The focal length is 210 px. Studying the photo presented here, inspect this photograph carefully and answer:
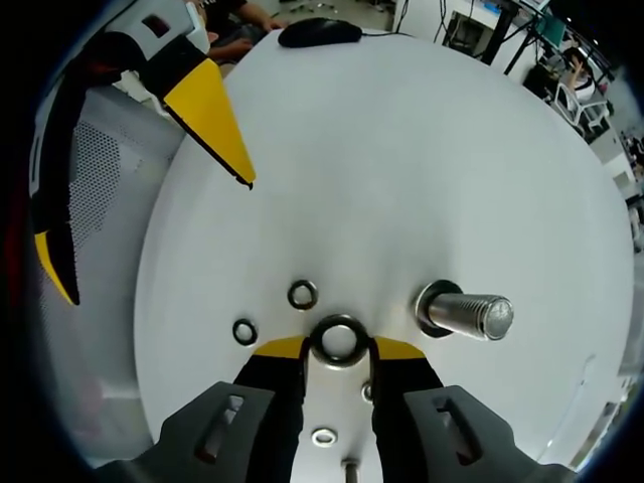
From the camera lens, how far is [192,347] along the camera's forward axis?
0.400 feet

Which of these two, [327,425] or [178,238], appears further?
[178,238]

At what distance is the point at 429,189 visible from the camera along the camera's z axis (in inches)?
5.28

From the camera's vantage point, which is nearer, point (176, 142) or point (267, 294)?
point (267, 294)

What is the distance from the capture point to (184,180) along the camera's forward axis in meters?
0.149

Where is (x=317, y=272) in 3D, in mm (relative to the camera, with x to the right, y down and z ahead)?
(-7, 16, 128)

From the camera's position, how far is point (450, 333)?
0.100 meters

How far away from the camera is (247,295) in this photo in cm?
12.7

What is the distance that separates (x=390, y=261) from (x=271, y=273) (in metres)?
0.074

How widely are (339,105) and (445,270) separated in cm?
15.3

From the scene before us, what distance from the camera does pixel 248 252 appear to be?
0.133 meters

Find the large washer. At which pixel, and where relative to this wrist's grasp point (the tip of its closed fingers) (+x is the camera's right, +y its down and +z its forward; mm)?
[337,339], offset (1, -6, -6)

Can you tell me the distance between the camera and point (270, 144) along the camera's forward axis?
0.149 meters

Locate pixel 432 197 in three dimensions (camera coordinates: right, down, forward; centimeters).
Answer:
(7.1, -3.3, 13.3)

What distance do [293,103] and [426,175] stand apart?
0.128 m

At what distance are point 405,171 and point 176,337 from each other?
0.212 m

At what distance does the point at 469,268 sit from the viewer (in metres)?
0.122
